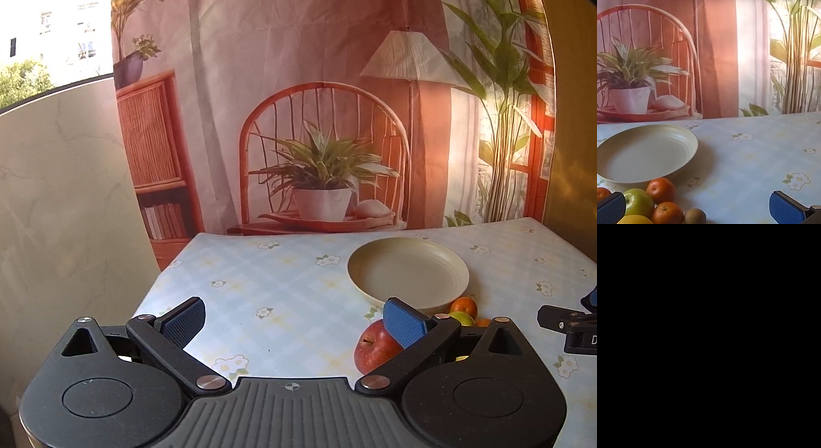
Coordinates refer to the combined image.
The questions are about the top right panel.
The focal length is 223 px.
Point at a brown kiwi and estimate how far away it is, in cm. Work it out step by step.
Location: (695, 219)
Edge pixels: (684, 220), (706, 220)
Apparent span = 706 - 684 = 22 px
Real span ≈ 2.6 cm
Depth = focal length * real span / apparent span = 223 * 2.6 / 22 = 26.4 cm
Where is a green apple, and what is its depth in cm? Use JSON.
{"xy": [639, 202], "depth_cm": 25.0}
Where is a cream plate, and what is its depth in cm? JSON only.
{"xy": [644, 156], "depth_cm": 40.2}
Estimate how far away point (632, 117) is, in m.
0.67
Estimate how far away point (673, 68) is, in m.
0.59
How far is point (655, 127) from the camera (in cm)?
46.5
